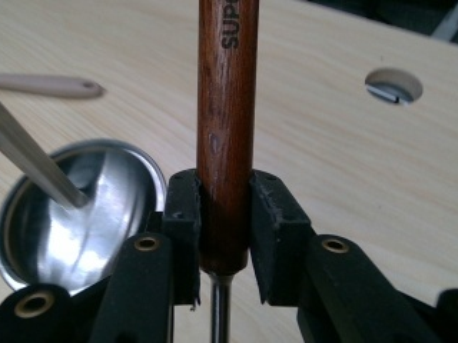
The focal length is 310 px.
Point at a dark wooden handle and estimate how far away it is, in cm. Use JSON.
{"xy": [228, 16], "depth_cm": 8.0}
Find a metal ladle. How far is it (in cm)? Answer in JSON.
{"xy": [115, 175], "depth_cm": 27.1}
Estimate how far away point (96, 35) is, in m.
0.40
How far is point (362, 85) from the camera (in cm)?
29.8
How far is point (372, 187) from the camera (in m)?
0.24
